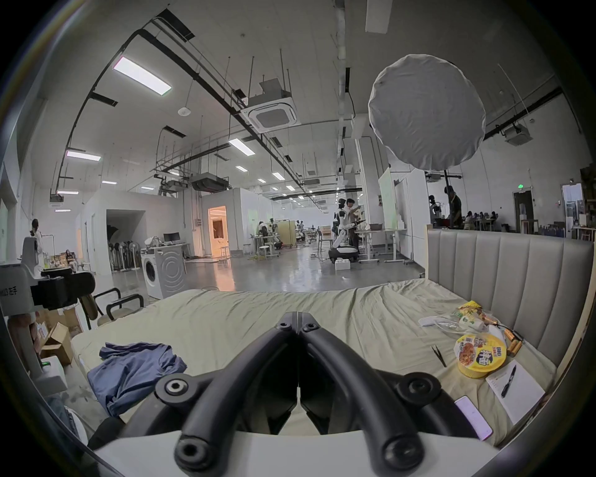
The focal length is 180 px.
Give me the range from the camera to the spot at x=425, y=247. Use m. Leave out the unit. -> 1.039
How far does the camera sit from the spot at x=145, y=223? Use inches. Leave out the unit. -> 209.5
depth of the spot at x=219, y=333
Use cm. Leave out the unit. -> 66.7
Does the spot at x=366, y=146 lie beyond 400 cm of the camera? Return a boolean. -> True
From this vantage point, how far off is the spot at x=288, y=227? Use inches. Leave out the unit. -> 289.2
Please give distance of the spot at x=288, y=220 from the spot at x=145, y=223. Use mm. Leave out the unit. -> 6050
